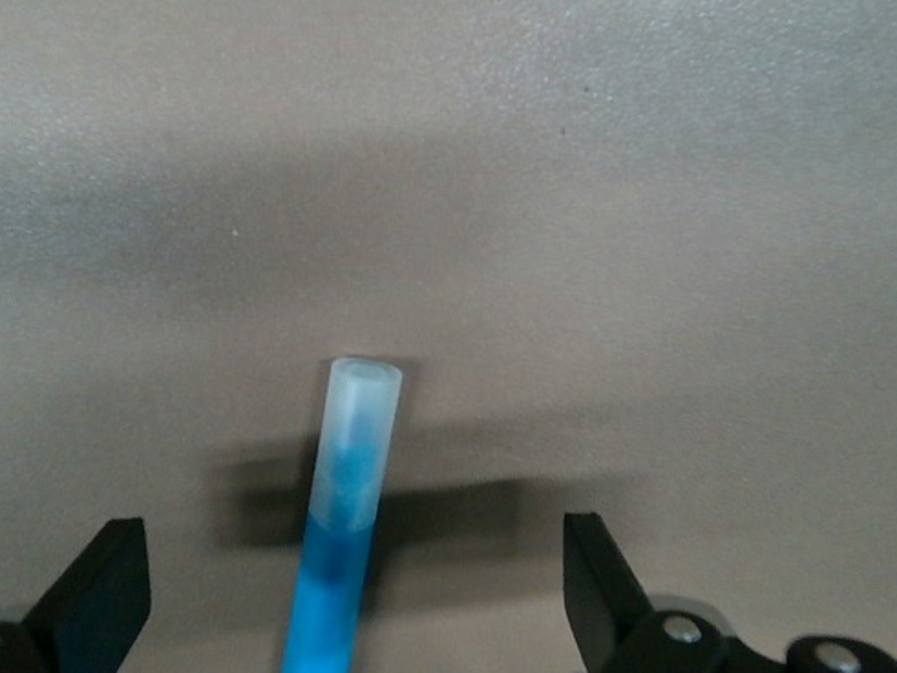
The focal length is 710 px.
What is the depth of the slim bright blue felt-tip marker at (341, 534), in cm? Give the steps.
True size ≈ 1.5 cm
Opposite edges: (305, 529), (372, 540)
Size in pixels = √((372 - 305)² + (540 - 529)²) = 68 px
Distance from the camera = focal length · true size / size in pixels = 710 · 1.5 / 68 = 15.7 cm
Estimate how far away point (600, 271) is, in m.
0.15
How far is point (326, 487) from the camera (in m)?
0.15
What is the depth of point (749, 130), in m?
0.15
